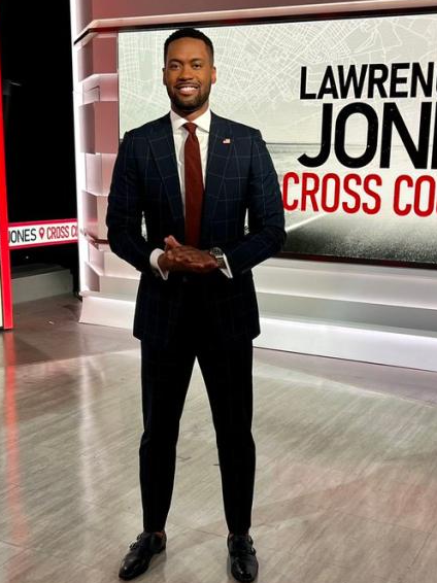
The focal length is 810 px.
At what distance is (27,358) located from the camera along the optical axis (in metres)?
5.48

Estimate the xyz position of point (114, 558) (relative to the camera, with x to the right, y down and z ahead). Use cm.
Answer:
(-36, 92, 276)

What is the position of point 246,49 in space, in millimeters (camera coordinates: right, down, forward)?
(197, -1658, 5682)

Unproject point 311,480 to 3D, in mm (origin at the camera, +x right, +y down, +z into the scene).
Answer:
(400, 812, 3441)

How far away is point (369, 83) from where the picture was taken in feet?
17.4

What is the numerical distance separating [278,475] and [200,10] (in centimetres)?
366

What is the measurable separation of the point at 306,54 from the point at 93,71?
1.83 metres

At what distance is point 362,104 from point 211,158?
3.13m

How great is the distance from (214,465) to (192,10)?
3.59 m

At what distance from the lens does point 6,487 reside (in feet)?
11.1

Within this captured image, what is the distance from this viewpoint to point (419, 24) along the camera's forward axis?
16.7 ft

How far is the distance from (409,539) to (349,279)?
9.35 feet

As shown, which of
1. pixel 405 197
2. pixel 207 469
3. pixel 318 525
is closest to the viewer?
pixel 318 525

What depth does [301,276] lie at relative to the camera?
5.75m

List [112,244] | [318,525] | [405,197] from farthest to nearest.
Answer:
[405,197] → [318,525] → [112,244]

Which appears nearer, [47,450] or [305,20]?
[47,450]

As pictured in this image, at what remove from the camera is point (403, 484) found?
3408 millimetres

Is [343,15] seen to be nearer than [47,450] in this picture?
No

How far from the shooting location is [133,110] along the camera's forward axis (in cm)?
615

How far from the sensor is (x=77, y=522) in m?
3.04

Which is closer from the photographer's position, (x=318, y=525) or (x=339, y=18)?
(x=318, y=525)

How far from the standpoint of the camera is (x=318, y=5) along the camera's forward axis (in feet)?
17.8

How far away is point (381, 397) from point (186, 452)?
1432 millimetres
